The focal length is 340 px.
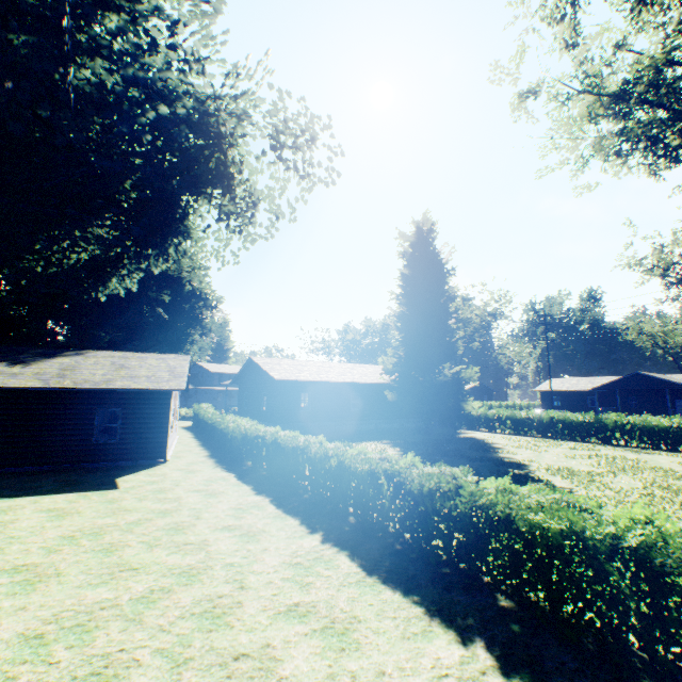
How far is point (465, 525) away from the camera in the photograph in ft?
20.6

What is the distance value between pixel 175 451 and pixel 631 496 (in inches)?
850

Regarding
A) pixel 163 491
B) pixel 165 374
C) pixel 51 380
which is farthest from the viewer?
pixel 165 374

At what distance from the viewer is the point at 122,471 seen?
14828mm

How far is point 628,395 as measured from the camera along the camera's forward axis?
48.4 meters

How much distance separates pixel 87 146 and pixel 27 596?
50.6 feet

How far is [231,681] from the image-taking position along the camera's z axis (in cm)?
406

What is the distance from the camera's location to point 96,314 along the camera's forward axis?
32438 mm

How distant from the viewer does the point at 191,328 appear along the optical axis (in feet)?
127

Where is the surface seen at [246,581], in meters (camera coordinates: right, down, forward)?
(-1.72, 4.39, 6.23)

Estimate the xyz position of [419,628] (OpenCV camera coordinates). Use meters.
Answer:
(1.15, 4.23, 5.02)

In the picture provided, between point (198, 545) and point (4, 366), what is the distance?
1529cm

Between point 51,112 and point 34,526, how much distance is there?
1352 centimetres

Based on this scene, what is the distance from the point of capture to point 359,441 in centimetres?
2508

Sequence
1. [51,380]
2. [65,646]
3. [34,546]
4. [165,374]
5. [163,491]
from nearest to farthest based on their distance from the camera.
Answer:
[65,646], [34,546], [163,491], [51,380], [165,374]

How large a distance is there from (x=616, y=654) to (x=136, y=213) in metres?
19.1

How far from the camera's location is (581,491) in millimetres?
12359

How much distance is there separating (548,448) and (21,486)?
2760 cm

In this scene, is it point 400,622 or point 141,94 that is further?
point 141,94

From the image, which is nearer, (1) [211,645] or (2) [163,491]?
(1) [211,645]

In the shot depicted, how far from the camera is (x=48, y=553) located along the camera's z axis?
7.23 meters

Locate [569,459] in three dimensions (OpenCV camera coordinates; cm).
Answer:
(1251, 650, 1866)
